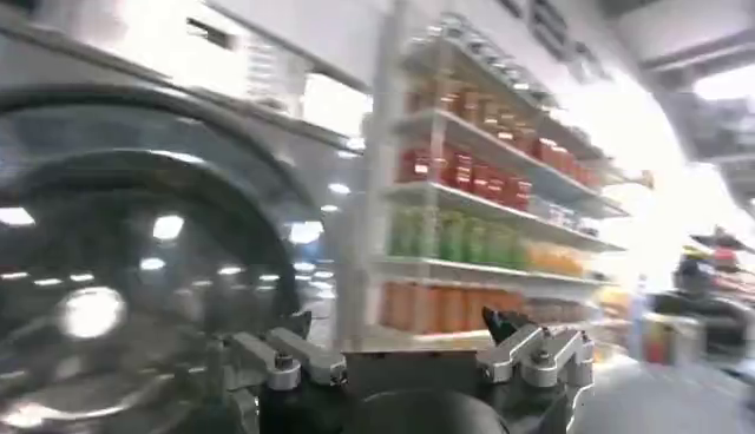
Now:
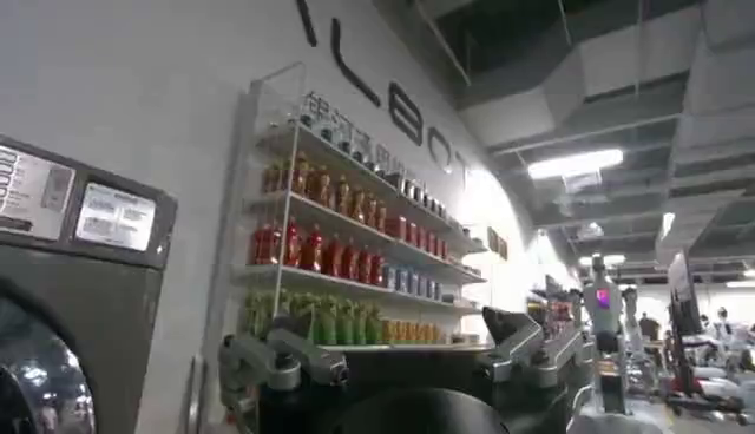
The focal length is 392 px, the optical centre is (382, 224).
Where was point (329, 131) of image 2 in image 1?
[477, 45]
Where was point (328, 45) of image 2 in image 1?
out of view
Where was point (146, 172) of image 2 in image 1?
hidden
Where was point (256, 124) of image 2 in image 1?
[400, 42]
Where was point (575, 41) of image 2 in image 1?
out of view
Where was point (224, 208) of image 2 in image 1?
[374, 130]
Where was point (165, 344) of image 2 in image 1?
hidden
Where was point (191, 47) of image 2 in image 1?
out of view
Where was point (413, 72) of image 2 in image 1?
out of view
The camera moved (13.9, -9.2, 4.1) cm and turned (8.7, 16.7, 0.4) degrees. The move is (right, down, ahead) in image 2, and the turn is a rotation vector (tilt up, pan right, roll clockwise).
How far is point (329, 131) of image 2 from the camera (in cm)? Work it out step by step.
Match in image 1: (477, 45)
Lens distortion: small
With the camera's turn undone = (477, 45) rotated by (-8.7, -16.7, -0.4) degrees = (358, 116)
Disparity in x = 358 - 329 = 29 px
Pixels from centre = 358 - 382 = -24 px
Depth = (focal length · move right - pixels from centre · move ahead) / disparity = (392 · 13.9 - (-24) · 4.1) / 29 = (5448.8 - (-98.4)) / 29 = 5547.2 / 29 = 191.3 cm
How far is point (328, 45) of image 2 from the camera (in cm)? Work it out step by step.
Match in image 1: out of view, so can't triangulate
Depth ≈ 268.9 cm
